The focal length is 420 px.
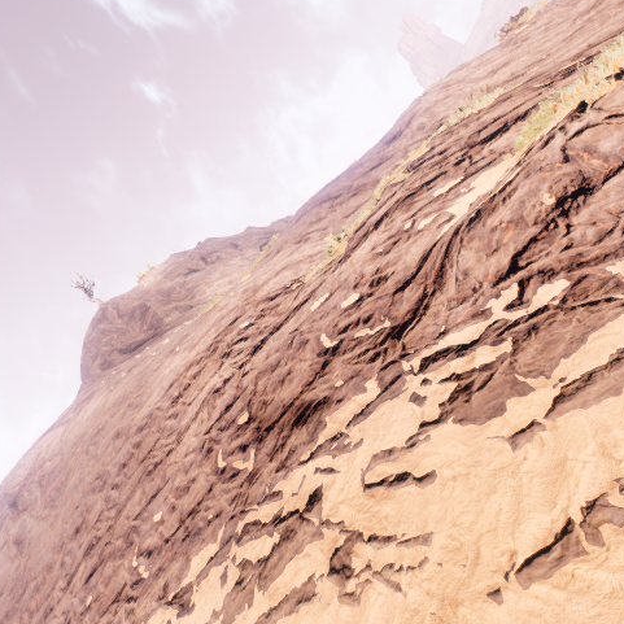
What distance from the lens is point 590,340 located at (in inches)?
112

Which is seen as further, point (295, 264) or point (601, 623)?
point (295, 264)

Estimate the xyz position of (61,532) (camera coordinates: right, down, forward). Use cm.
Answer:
(-889, 783, 1404)

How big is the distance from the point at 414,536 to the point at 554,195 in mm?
3419

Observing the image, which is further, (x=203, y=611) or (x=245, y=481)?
(x=245, y=481)

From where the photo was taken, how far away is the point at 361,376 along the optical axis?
17.1ft

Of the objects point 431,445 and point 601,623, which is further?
point 431,445

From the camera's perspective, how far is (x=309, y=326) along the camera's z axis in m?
7.75

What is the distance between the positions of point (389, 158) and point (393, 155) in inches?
7.2

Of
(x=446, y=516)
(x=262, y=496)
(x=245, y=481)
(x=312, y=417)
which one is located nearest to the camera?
(x=446, y=516)

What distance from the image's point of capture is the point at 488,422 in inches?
116

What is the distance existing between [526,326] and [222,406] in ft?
22.3

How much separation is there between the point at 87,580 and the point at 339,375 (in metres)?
9.22

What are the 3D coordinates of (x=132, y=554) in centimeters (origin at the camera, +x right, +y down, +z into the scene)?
(-373, 505, 826)

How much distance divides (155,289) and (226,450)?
28.4 meters

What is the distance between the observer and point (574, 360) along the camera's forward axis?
2.79 m

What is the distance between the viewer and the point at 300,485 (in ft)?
14.9

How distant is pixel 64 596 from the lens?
1085 cm

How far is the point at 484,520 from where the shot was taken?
7.56 feet

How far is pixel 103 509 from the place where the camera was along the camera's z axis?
460 inches

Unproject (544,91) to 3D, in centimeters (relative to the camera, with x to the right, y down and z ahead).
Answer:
(434, -412, 817)

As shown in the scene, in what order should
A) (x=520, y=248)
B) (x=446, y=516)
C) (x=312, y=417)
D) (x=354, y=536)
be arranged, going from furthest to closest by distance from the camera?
(x=312, y=417), (x=520, y=248), (x=354, y=536), (x=446, y=516)

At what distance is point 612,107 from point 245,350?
764cm
